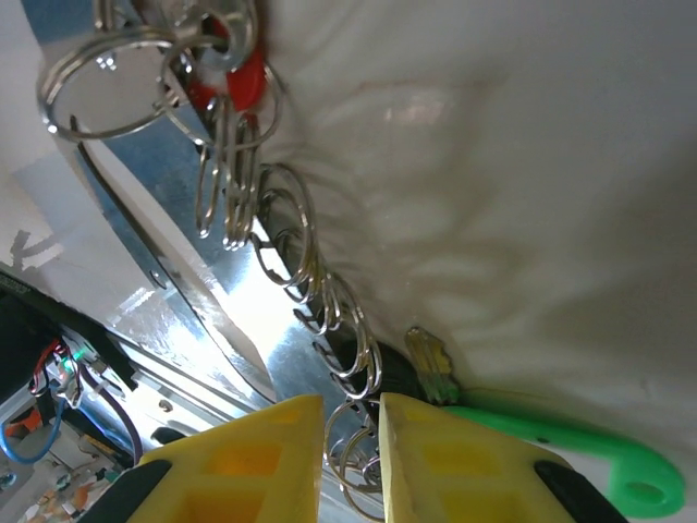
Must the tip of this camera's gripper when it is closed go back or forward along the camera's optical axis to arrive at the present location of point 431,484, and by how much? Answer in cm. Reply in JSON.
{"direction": "back", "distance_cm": 3.6}

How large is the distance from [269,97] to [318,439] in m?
0.062

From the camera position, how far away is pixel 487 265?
2.65 inches

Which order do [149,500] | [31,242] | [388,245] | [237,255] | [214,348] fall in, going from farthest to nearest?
[31,242] > [214,348] > [237,255] > [388,245] > [149,500]

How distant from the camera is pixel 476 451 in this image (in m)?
0.070

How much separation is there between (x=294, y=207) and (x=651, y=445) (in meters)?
0.076

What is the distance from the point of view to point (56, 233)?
0.597 ft

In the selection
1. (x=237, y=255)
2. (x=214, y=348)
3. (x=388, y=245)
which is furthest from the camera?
(x=214, y=348)

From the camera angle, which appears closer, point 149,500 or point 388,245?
point 149,500

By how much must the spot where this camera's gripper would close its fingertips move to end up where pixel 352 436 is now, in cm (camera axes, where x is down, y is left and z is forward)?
(1.8, 0.0, 3.2)

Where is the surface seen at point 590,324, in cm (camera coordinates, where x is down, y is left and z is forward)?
(0.9, -3.7, 6.4)

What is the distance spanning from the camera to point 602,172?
49mm

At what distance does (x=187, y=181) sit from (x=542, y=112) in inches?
2.85

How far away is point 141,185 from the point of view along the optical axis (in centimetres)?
11.0

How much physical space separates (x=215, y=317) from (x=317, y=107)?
0.325ft

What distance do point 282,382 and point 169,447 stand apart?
7.0 cm

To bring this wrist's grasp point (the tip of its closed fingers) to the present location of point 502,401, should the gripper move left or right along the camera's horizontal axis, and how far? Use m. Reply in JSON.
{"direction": "right", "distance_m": 0.031}

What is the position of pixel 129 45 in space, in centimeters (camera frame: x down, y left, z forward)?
(-3.5, 3.5, 6.9)

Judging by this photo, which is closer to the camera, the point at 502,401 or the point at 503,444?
the point at 503,444

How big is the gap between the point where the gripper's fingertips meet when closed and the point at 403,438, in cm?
2.5

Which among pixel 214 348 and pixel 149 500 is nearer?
pixel 149 500

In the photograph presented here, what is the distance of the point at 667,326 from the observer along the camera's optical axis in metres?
0.058

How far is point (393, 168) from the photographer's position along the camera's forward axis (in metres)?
0.065

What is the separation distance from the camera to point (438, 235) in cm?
6.9

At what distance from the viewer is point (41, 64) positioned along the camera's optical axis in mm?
99

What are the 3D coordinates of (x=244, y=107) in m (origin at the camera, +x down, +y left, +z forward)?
(-0.025, 0.017, 0.069)

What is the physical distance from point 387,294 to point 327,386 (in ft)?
0.150
